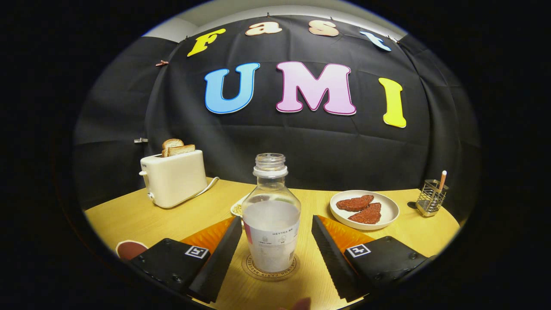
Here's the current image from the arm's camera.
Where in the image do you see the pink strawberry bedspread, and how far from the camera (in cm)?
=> I can't tell, because I don't see any pink strawberry bedspread.
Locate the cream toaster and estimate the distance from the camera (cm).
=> (174, 177), 31.4 cm
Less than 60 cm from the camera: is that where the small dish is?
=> yes
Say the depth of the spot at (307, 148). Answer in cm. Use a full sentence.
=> From the viewpoint of this photo, the spot at (307, 148) is 56.0 cm away.
